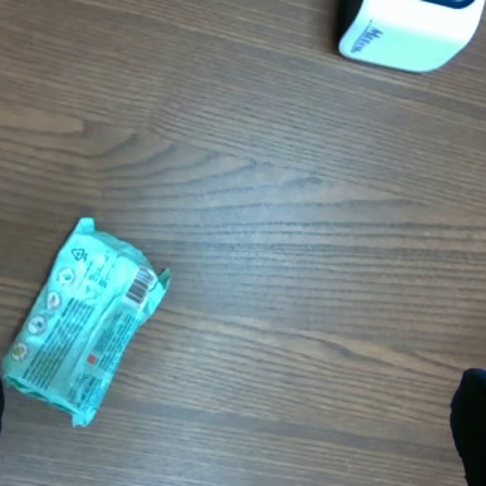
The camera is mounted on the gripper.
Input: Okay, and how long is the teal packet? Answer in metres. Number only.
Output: 0.116
